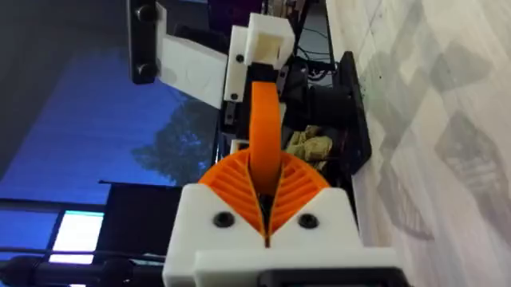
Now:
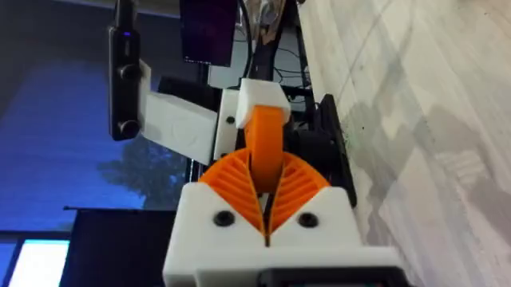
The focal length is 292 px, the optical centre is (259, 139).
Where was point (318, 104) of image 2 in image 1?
[337, 63]
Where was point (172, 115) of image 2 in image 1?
[183, 56]
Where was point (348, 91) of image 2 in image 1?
[367, 44]
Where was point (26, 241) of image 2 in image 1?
[67, 211]
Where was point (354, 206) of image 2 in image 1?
[368, 159]
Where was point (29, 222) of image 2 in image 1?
[68, 194]
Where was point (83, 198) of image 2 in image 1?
[116, 174]
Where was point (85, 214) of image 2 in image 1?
[118, 189]
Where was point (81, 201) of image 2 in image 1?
[115, 176]
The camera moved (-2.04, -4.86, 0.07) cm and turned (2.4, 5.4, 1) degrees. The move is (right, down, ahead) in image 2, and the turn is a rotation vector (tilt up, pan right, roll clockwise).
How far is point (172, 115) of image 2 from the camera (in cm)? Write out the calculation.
Match in image 1: (183, 56)
Lens distortion: small
With the camera's turn undone = (183, 56) rotated by (-2.4, -5.4, -1) degrees = (152, 68)
Disparity in y = 68 - 115 = -47 px
Pixels from centre = 68 - 139 = -71 px
Depth = (focal length * move down - pixels from centre * move ahead) / disparity = (292 * (-4.86) - (-71) * 0.07) / (-47) = (-1419.12 - (-4.97)) / (-47) = -1414.15 / (-47) = 30.1 cm
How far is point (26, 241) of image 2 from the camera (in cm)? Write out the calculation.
Match in image 1: (67, 211)
Lens distortion: small
With the camera's turn undone = (67, 211) rotated by (-2.4, -5.4, -1) degrees = (24, 234)
Disparity in y = 234 - 241 = -7 px, too small to triangulate
Depth: about 202.6 cm
